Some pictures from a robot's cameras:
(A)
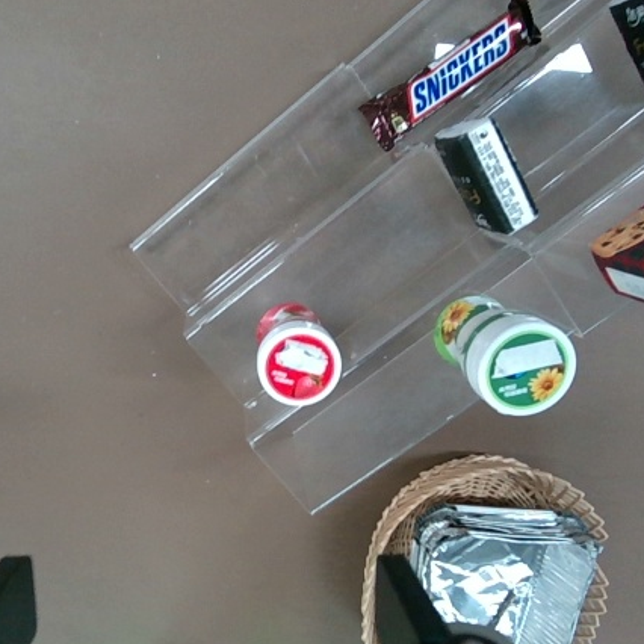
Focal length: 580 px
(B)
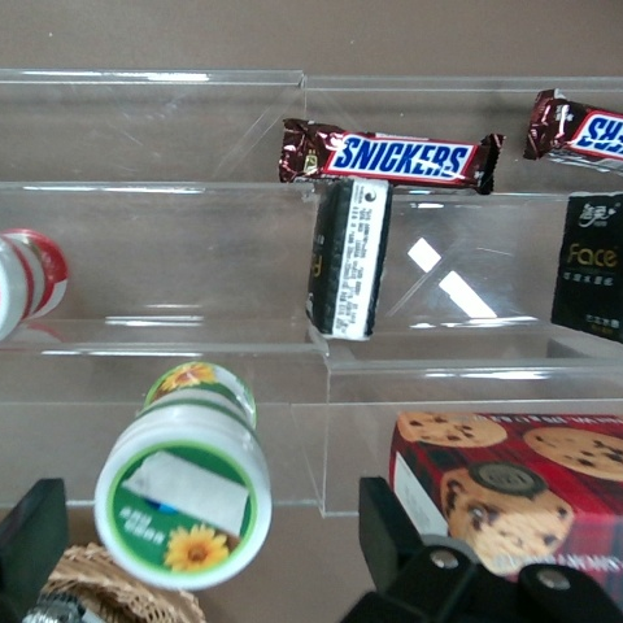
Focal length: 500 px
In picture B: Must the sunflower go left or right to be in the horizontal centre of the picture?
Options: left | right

right

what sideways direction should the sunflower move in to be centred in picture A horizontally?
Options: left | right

left

